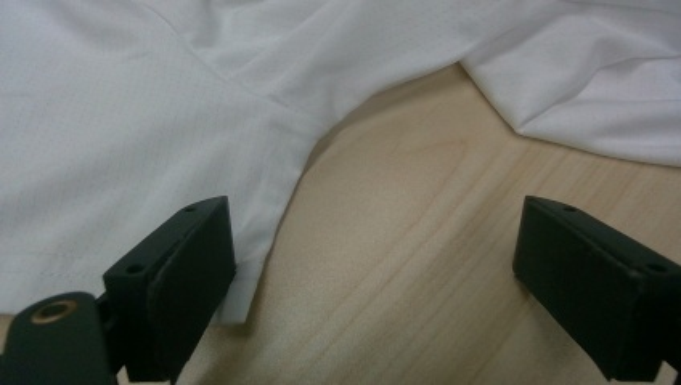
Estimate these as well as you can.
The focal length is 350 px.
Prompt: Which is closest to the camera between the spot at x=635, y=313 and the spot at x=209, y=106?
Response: spot at x=635, y=313

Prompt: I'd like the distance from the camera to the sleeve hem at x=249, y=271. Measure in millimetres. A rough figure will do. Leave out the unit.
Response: 103

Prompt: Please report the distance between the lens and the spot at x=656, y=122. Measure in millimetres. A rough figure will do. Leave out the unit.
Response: 122

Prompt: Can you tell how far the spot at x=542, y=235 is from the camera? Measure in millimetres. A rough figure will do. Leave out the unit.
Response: 80

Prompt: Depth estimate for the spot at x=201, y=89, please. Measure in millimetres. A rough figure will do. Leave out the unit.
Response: 133

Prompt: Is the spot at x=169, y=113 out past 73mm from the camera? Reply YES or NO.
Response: YES

